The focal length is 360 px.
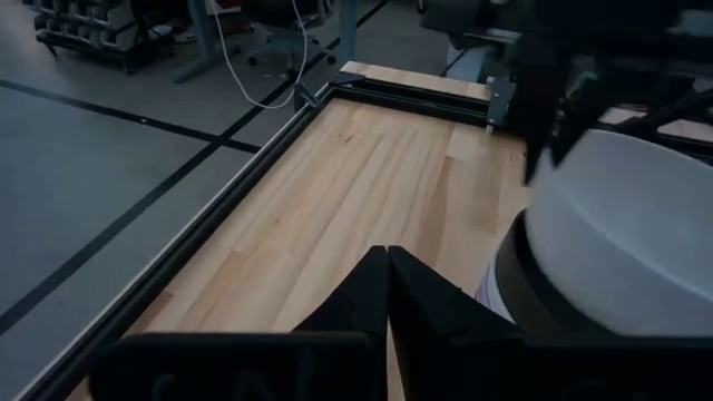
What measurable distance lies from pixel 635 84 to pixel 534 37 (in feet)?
0.183

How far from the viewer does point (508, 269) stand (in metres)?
0.241

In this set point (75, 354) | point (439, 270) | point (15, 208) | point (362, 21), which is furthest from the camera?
point (362, 21)

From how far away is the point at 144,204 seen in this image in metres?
1.682

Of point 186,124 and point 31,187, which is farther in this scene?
point 186,124

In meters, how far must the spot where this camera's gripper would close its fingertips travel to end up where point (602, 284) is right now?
0.130

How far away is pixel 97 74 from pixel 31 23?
137.9 centimetres

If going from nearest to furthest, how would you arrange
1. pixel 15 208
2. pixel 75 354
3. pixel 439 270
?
pixel 75 354
pixel 439 270
pixel 15 208

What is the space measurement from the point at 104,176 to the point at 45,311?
0.777 metres

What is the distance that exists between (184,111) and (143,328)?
2274 mm

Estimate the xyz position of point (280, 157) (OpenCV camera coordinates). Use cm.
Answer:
(-12.6, -7.4, 57.6)

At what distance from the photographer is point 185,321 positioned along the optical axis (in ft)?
1.206

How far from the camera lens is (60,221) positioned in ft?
5.199

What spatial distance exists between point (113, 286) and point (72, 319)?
0.505ft

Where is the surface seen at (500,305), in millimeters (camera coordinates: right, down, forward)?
(98, 70, 248)

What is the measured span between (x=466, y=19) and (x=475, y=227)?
324 mm

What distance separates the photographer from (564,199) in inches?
7.49

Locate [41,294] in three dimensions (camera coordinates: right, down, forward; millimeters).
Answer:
(-1174, 336, 1320)

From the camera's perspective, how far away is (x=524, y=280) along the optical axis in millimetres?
221

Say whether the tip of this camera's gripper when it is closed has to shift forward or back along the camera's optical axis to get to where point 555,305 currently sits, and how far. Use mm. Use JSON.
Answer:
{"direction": "forward", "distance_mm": 93}

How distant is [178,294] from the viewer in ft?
1.279

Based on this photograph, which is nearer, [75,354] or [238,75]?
[75,354]

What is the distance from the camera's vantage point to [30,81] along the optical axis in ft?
8.233

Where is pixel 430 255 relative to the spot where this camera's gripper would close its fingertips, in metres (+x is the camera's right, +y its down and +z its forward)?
(0.078, 0.045, 0.336)

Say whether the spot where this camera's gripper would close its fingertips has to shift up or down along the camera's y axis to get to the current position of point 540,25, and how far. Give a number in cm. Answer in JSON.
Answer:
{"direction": "up", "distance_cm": 11.5}

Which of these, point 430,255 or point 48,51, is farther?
point 48,51

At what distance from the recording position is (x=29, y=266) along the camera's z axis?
140.3 centimetres
